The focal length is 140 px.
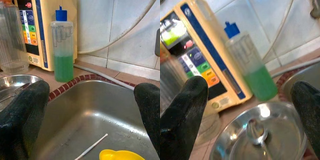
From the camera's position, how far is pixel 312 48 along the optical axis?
0.456 m

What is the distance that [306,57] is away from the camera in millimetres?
446

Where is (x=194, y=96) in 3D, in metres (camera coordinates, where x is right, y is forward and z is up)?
(-0.026, 0.077, -0.010)

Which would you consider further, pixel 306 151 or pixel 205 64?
pixel 205 64

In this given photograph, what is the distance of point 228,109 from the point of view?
0.396m

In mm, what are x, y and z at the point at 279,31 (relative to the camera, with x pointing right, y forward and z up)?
(129, 434, 157)

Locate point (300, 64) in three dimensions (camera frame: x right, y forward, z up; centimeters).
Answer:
(18.3, 40.3, 4.7)

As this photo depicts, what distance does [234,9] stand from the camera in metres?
0.447

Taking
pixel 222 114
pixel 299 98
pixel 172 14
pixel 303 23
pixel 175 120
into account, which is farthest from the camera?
pixel 303 23

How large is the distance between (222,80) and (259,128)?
0.148 meters

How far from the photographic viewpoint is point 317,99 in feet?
0.243

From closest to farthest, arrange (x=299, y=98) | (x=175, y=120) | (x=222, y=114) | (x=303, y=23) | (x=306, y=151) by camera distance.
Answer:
(x=175, y=120)
(x=299, y=98)
(x=306, y=151)
(x=222, y=114)
(x=303, y=23)

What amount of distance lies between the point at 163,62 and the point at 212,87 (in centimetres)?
12.3

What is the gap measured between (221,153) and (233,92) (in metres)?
0.150

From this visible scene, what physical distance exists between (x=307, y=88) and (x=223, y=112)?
13.23 inches

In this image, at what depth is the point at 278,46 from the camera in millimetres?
467

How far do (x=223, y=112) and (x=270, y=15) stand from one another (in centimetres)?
34.6

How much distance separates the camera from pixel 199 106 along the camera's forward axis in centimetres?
8.4

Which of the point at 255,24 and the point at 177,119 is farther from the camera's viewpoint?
the point at 255,24

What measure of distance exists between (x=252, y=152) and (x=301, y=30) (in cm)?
40.5

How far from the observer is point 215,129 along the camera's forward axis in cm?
32.3

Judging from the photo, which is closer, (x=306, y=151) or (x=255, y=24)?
(x=306, y=151)

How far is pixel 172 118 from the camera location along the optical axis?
0.199 ft
